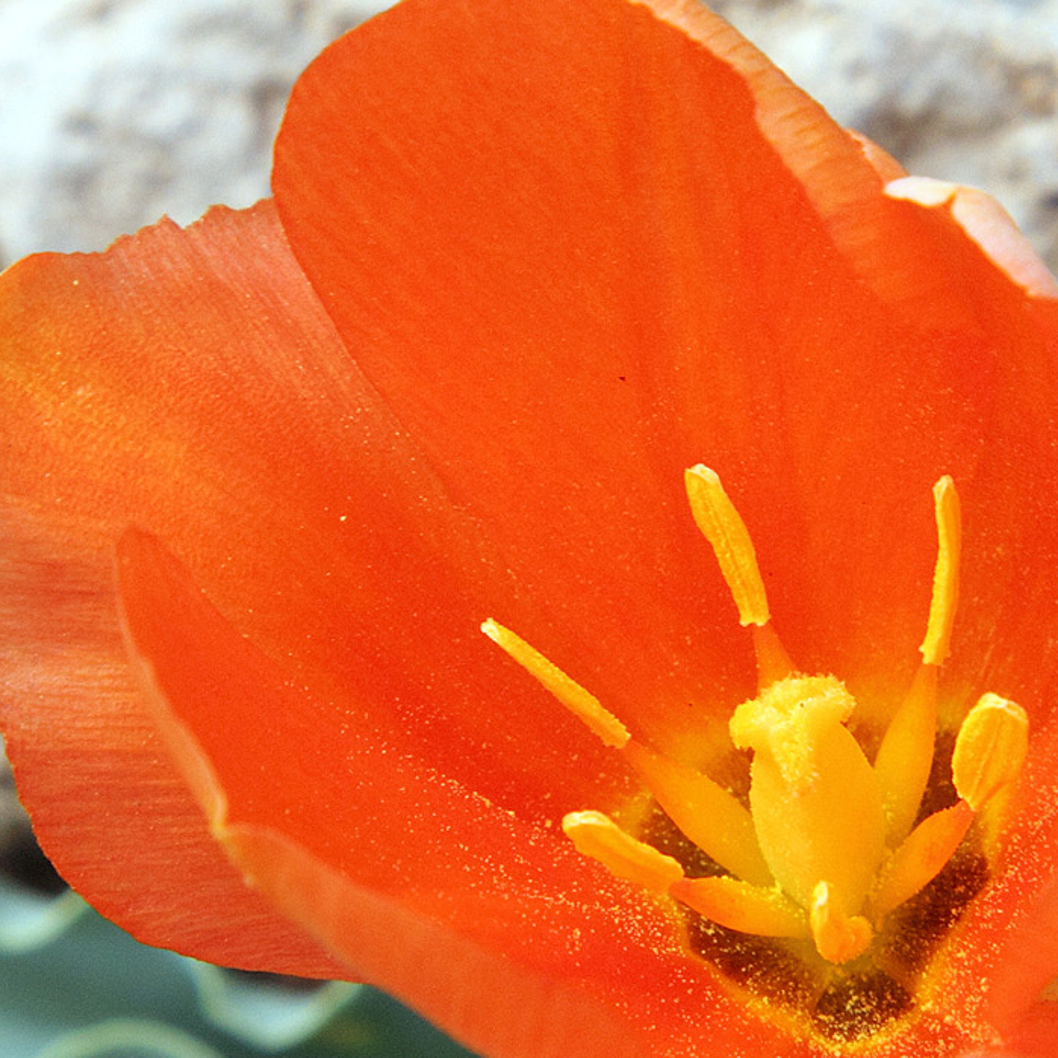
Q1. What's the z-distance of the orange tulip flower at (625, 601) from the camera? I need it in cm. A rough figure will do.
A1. 12

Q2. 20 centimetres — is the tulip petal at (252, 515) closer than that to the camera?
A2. Yes

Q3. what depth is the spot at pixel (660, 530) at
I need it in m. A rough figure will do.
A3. 0.12

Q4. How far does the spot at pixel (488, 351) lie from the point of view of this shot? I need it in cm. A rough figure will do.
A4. 11

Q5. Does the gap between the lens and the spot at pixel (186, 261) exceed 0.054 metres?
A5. Yes

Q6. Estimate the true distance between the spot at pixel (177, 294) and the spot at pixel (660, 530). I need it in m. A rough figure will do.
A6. 0.02

